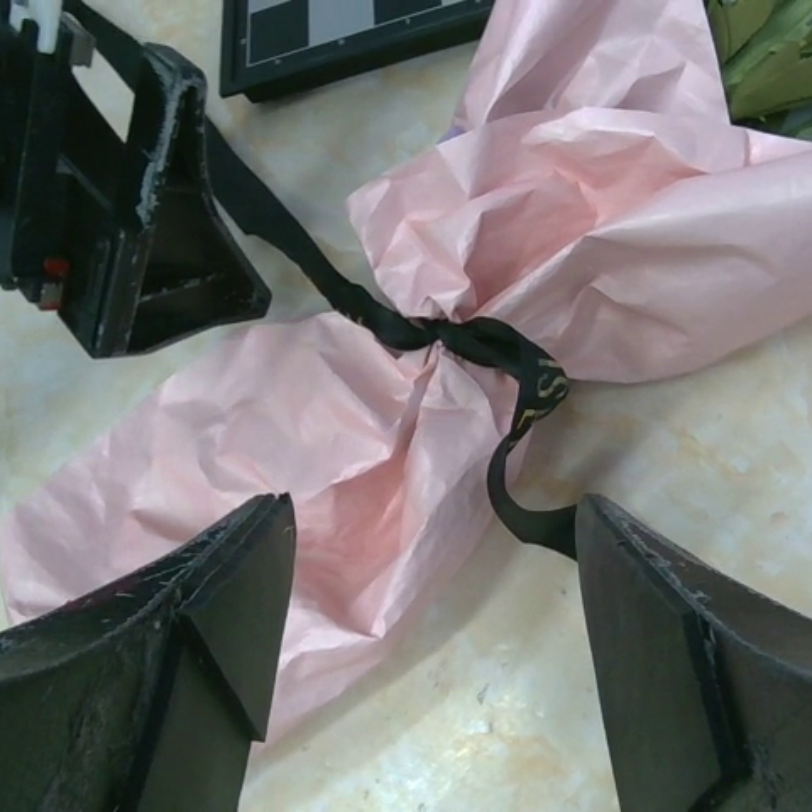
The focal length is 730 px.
how far left-right is the black ribbon relative to the hand
Measure in millimetres. Answer in JSON. Count left as positive.
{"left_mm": -16}
Does aligning the hand with the pink paper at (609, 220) involve moving right? Answer in JSON.
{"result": true}
With 40 mm more along my pointing direction, would I still be short of the black ribbon? Answer in JSON.
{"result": true}
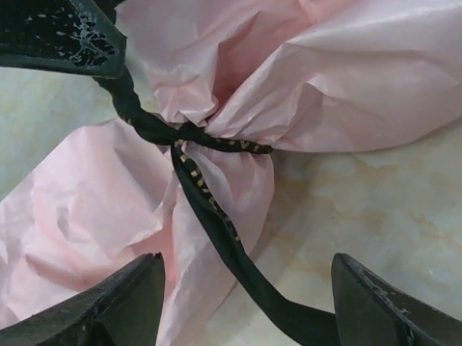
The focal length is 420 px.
how far left-right is the pink paper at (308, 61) relative to the hand
Measure in millimetres. Answer in JSON. Positive means left.
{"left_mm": -23}
With 29 mm more along my pointing direction, would I still be short of the pink paper? Answer in JSON.
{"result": true}
